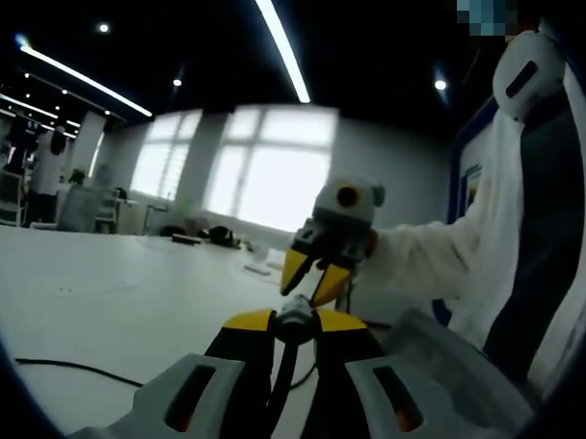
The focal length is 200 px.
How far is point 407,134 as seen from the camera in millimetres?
2189

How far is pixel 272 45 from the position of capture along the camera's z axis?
1.72 m

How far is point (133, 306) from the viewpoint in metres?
0.37

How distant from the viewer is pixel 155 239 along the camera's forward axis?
3.566 ft

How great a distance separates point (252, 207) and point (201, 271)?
5.919 feet

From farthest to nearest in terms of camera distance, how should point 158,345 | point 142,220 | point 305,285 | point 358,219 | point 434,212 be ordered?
point 142,220, point 434,212, point 305,285, point 158,345, point 358,219

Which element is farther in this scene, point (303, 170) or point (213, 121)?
point (213, 121)

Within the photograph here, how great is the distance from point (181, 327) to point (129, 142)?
15.799 feet

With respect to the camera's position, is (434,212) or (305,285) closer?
(305,285)

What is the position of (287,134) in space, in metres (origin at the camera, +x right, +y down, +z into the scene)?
(-0.071, -1.139, 2.556)

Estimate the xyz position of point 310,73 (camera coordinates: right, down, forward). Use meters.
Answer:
(0.226, -1.848, 2.092)

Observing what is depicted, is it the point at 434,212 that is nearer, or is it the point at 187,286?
the point at 187,286

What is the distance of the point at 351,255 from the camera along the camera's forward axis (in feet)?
0.70

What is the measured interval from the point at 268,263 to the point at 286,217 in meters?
1.19

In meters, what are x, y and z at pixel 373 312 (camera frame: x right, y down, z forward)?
(1.008, 1.168, 2.224)

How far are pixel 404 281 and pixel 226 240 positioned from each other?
1.44 meters

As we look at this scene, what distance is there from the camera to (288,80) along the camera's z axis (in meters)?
2.33

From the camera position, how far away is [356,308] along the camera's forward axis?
2269mm

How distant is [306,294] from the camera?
90.0 cm

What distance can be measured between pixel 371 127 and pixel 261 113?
5.102 feet

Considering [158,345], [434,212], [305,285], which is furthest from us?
[434,212]

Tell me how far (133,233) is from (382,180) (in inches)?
143.52

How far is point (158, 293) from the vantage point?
49.6 centimetres
